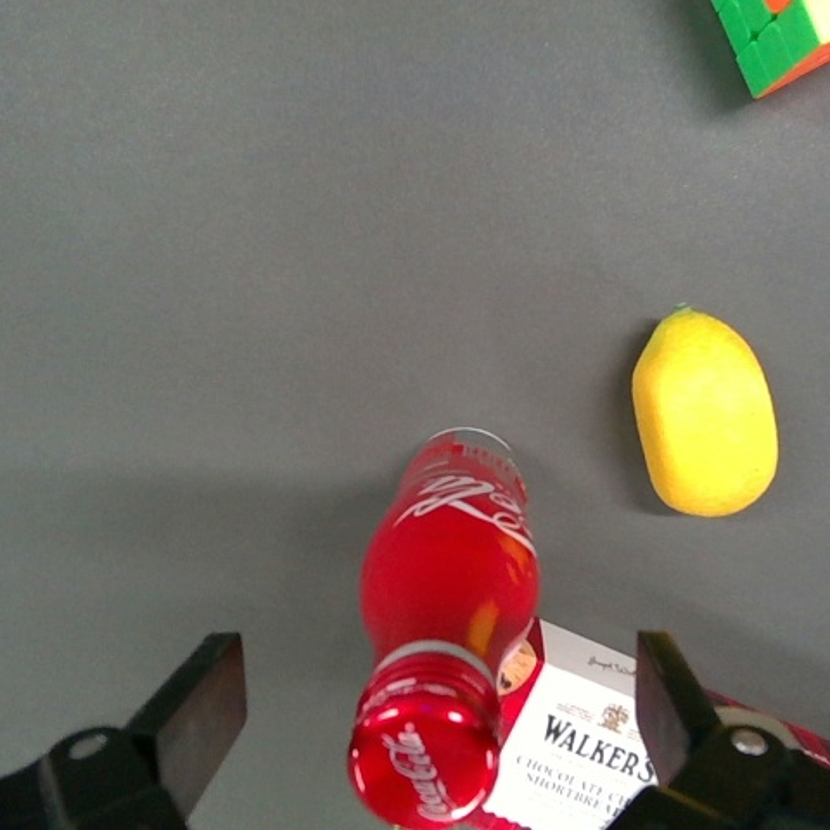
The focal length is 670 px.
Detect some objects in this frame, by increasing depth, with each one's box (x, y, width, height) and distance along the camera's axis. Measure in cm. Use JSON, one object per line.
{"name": "red coca-cola bottle", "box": [349, 429, 191, 401], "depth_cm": 15.4}
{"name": "yellow lemon", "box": [633, 306, 145, 211], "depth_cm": 24.9}

